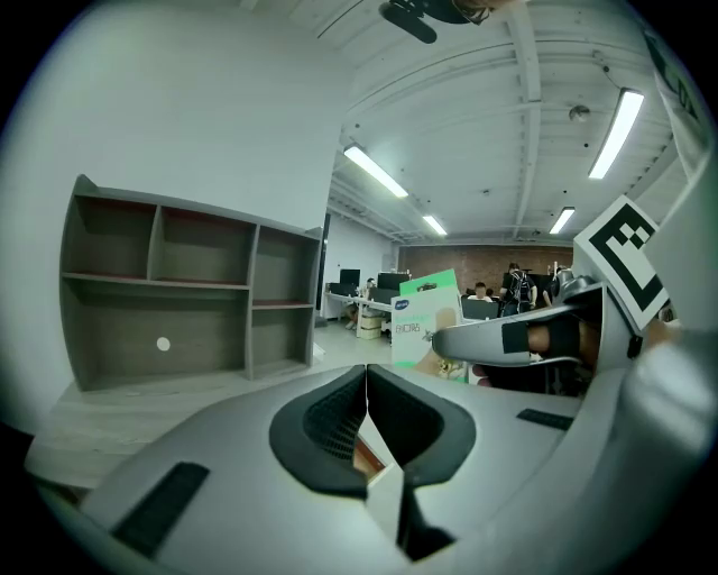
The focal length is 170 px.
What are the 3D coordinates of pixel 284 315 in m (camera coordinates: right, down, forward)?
(-0.259, 0.101, 0.546)

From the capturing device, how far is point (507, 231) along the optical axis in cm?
287.9

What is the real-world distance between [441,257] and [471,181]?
248.2cm

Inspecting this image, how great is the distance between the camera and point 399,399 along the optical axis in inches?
2.93

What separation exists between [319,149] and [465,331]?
81.7 centimetres

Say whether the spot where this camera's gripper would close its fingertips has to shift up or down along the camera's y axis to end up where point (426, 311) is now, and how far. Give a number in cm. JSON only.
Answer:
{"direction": "up", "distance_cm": 3.0}

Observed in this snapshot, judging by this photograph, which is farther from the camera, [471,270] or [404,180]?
[471,270]

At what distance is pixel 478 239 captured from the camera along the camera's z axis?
11.577 ft

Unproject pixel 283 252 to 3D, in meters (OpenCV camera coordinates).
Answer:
(-0.254, -0.111, 0.526)

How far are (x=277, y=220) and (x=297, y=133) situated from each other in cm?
38.7

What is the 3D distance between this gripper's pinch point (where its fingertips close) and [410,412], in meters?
0.05

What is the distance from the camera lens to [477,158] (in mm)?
1364

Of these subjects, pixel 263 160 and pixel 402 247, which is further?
pixel 402 247

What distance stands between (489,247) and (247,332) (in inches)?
182.90

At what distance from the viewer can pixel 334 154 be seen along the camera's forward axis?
0.66 m

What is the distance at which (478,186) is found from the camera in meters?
1.84

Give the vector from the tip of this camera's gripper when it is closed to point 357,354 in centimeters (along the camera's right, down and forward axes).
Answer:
(-4.4, 86.7, 205.4)

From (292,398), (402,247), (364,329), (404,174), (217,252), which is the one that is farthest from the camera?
(402,247)

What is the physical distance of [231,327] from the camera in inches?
16.60

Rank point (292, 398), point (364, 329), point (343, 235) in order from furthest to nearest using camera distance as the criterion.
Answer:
1. point (343, 235)
2. point (364, 329)
3. point (292, 398)

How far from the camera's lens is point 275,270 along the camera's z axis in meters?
0.51

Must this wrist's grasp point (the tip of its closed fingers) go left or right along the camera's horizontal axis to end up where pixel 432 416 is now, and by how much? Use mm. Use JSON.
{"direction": "right", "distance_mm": 22}

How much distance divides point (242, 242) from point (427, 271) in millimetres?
4395

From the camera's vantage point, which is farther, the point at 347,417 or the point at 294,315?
the point at 294,315

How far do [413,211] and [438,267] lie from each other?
5.923 ft

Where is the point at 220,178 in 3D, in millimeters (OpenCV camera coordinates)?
(-400, -309, 354)

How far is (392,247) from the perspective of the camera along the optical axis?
179.37 inches
